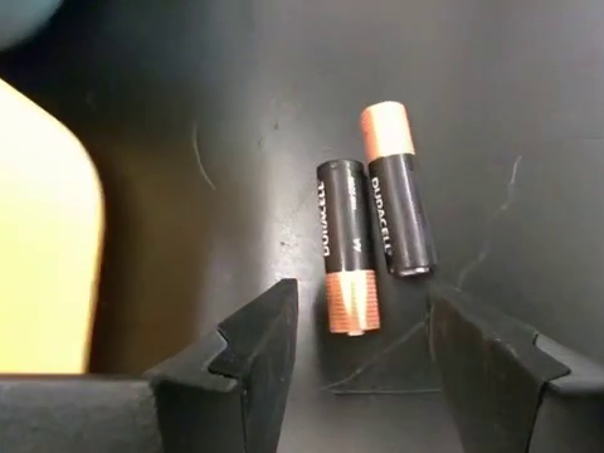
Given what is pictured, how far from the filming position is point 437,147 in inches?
5.08

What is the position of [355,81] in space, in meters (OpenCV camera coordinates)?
(0.019, -0.050, 0.140)

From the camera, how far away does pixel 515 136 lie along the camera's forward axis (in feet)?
0.41

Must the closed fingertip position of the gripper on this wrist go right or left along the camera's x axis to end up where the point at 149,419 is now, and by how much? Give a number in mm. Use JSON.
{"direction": "left", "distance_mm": 30}

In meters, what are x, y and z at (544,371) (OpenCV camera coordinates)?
(0.036, 0.022, 0.058)

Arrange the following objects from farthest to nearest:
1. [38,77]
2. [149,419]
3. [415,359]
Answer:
[38,77] > [415,359] > [149,419]

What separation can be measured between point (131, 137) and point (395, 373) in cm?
12.7

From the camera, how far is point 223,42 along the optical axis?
6.13 inches

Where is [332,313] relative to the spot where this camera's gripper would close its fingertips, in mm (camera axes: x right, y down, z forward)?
(-8, 4, 4)

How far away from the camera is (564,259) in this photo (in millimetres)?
114

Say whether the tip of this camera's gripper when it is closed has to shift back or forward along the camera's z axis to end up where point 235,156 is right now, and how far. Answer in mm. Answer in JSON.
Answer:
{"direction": "forward", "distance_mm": 38}

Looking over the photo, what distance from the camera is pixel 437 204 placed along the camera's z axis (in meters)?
0.13

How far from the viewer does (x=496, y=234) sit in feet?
0.39

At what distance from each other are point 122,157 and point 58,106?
3.9cm

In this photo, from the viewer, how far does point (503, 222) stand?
0.393 feet

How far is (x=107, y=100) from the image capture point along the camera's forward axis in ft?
0.54

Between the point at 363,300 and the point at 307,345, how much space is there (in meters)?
0.03

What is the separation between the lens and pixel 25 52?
17.5 cm

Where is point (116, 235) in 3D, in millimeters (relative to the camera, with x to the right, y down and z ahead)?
(-68, 4, 153)

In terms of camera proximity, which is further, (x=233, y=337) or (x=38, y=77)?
(x=38, y=77)

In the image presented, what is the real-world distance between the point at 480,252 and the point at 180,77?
12.5cm

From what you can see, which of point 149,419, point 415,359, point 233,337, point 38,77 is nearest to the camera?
point 149,419

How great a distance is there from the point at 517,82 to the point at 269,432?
124mm

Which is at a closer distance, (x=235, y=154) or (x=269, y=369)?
(x=269, y=369)

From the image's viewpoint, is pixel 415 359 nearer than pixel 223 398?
No

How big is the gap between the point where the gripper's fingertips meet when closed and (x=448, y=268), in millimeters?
31
